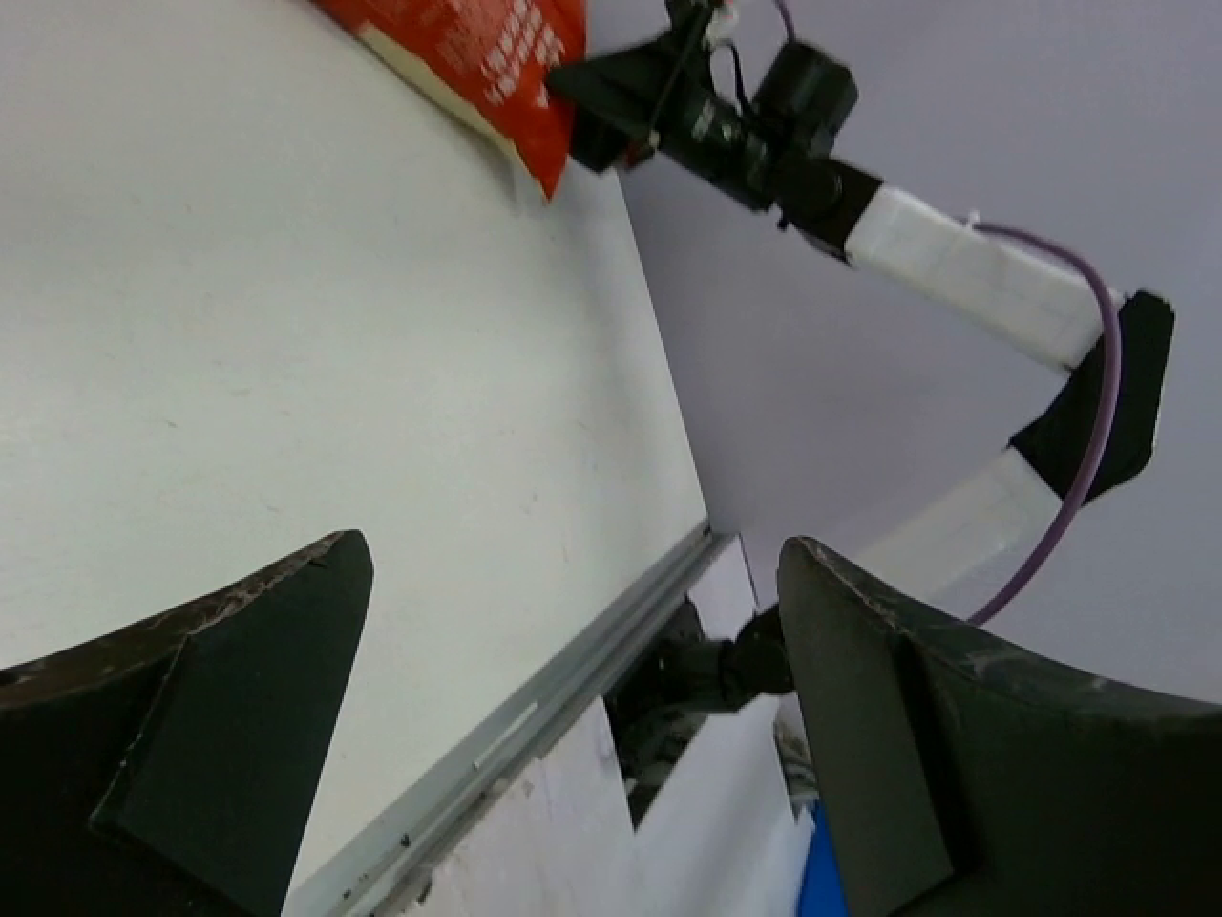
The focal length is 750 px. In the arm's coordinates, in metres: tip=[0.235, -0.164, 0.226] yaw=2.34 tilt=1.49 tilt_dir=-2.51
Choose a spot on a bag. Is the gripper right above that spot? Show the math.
Bag: at (478, 56)
Going straight down, the gripper lands at: (18, 673)
Gap right in the picture ~ 0.085 m
Gap up in the picture ~ 0.398 m
Picture right, in the arm's axes = (cos(yaw), sin(yaw)) = (cos(2.34), sin(2.34)) = (-0.696, 0.718)
Picture up, in the arm's axes = (-sin(yaw), cos(yaw)) = (-0.718, -0.696)
Move = gap right * picture right + gap up * picture up = 0.085 * (-0.696, 0.718) + 0.398 * (-0.718, -0.696) = (-0.345, -0.216) m
Target = tip + move = (0.235, -0.164) + (-0.345, -0.216) = (-0.110, -0.380) m
Distance to move = sqrt((-0.345)**2 + (-0.216)**2) = 0.407 m
Lined up (within 0.02 m)? 0.407 >= 0.02, so no
